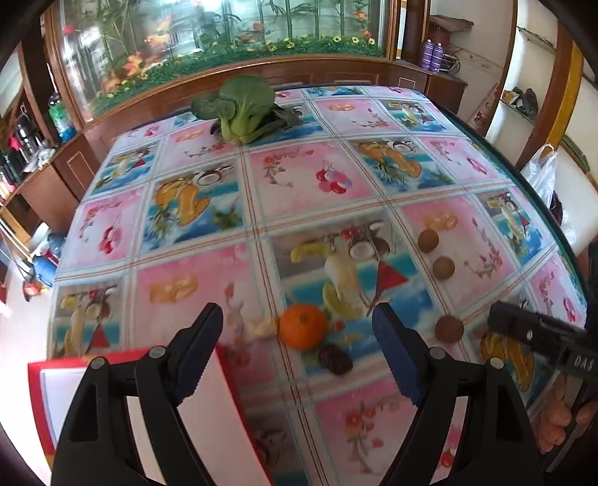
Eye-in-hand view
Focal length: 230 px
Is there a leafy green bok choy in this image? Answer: yep
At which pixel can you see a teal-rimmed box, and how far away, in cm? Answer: There isn't a teal-rimmed box in this view.
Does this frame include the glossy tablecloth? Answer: yep
